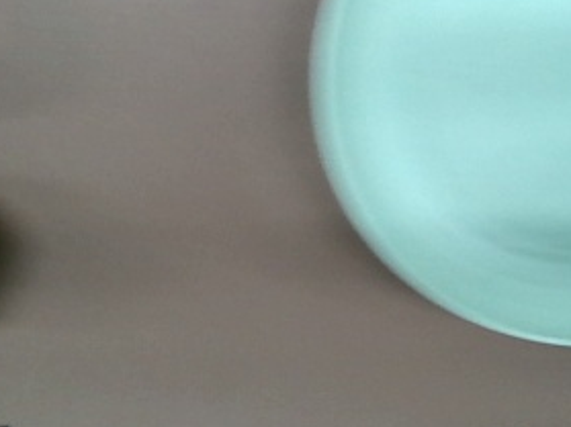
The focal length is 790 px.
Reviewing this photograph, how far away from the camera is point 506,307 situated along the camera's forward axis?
34.8 centimetres

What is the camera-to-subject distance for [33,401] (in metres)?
0.427

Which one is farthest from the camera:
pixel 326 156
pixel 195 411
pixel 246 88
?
pixel 195 411

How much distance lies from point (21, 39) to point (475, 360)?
25.9 centimetres

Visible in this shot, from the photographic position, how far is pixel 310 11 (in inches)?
13.13

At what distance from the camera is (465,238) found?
34.8cm

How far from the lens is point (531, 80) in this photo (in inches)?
12.75

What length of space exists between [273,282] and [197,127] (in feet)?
0.270

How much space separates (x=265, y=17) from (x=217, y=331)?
0.156 m

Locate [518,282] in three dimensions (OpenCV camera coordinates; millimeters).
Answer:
(103, 30, 348)

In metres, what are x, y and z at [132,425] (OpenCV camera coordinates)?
(-0.080, 0.110, 0.422)

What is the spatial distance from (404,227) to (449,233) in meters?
0.021

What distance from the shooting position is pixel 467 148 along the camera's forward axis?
1.107 ft

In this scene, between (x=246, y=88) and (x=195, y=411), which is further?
(x=195, y=411)

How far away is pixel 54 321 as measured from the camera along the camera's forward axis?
40.9 cm

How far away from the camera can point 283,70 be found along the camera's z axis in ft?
1.130

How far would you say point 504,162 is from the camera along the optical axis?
0.338m

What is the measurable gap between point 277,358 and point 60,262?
117 mm

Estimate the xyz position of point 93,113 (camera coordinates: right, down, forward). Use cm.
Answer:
(-8.9, -4.7, 36.6)

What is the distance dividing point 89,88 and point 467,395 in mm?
230

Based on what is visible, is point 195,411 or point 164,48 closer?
point 164,48

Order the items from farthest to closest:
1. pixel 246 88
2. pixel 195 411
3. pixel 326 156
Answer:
pixel 195 411 → pixel 246 88 → pixel 326 156
